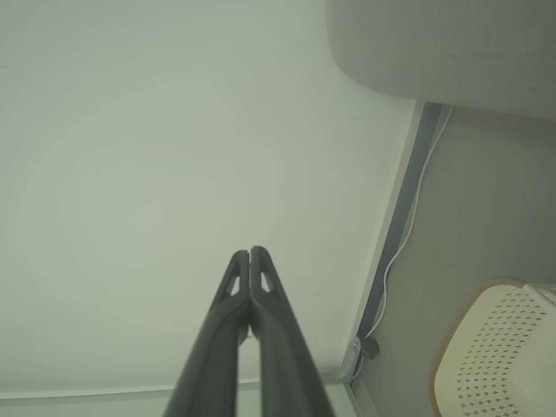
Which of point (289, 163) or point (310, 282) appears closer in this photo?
point (289, 163)

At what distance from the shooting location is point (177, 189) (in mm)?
646

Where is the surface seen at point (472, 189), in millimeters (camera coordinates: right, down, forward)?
(396, -37, 619)

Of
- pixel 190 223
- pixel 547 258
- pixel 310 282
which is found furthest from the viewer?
pixel 310 282

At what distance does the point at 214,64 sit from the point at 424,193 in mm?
583

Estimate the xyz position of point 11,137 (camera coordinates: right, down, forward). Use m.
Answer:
(-0.541, -0.148, 0.523)

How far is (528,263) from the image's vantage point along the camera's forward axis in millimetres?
498

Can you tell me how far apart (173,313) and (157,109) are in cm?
53.6

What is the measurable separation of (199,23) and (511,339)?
2.496ft

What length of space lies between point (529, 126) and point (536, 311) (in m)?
0.304

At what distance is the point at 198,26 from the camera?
55.0cm

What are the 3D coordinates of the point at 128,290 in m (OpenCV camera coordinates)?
(-0.400, 0.218, 0.705)

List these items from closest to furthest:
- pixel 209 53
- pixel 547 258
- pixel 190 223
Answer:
pixel 547 258
pixel 209 53
pixel 190 223

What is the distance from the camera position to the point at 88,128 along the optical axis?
21.91 inches

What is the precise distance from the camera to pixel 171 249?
2.279 ft

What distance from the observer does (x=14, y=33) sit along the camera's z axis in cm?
47.3

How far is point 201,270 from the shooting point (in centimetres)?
73.4

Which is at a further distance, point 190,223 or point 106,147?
point 190,223

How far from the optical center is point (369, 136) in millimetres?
717

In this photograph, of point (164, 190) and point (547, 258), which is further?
point (164, 190)

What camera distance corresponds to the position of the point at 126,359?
0.779 metres

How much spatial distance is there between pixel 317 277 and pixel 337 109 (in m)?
0.451

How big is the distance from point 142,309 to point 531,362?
32.77 inches
